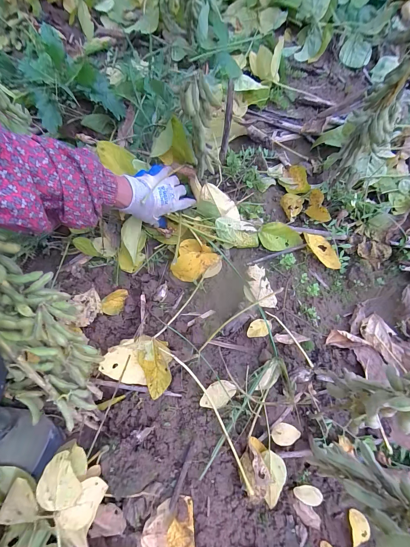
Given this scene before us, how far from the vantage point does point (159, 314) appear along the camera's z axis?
1.633 feet

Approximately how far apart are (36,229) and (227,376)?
37.3 cm

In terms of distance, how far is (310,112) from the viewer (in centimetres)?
76.0

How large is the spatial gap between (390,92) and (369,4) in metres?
1.11

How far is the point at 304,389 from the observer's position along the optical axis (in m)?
0.44

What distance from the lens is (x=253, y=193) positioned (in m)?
0.58

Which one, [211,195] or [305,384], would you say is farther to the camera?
[211,195]

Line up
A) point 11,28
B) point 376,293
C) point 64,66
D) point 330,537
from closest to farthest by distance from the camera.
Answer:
1. point 330,537
2. point 376,293
3. point 64,66
4. point 11,28

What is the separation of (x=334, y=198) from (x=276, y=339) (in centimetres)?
33.5

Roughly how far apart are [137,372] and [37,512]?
0.20m

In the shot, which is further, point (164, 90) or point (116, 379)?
point (164, 90)

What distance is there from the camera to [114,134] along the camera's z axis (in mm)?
659

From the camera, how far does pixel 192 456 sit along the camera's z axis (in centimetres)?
41.7

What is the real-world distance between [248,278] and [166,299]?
6.64 inches

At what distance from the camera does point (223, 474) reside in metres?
0.41

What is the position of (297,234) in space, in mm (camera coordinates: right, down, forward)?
(193, -82, 546)

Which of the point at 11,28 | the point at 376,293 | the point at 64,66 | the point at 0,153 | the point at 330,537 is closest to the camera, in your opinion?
the point at 0,153

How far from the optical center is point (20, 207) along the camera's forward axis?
0.910 ft

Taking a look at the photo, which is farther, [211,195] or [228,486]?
[211,195]

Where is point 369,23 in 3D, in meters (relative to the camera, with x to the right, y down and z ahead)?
(0.625, -0.948, 0.991)

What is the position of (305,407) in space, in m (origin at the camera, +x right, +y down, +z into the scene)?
(0.167, 0.224, 0.436)

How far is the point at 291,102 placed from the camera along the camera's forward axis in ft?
2.56

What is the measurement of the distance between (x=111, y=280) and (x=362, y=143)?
0.52 metres
